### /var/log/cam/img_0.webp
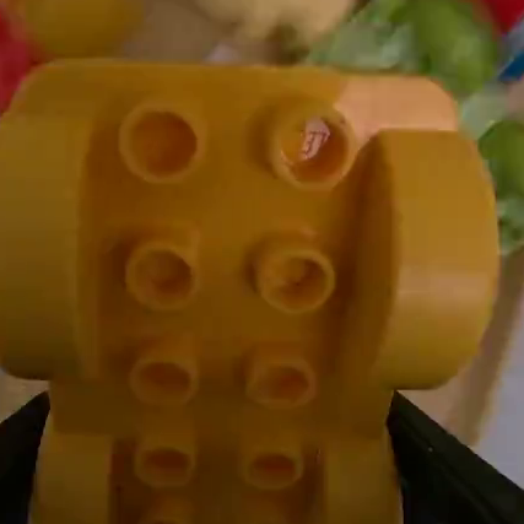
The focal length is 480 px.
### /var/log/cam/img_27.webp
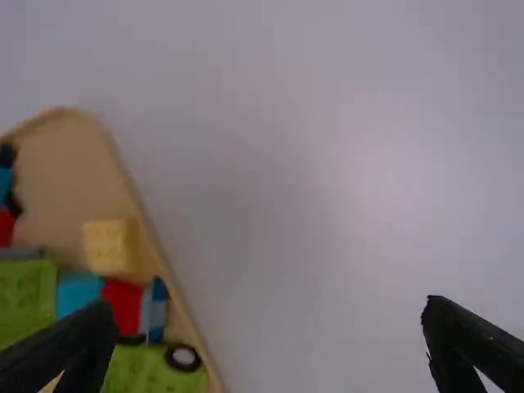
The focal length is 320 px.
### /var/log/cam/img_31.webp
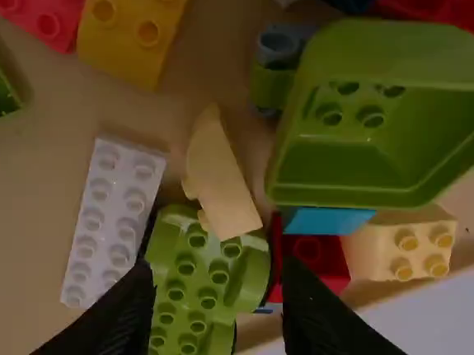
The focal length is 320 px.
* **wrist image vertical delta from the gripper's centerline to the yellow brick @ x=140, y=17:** up by 68 mm
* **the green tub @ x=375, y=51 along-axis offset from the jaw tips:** 17 mm
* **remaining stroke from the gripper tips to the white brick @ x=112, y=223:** 54 mm
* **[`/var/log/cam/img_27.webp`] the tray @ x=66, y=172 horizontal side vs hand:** left
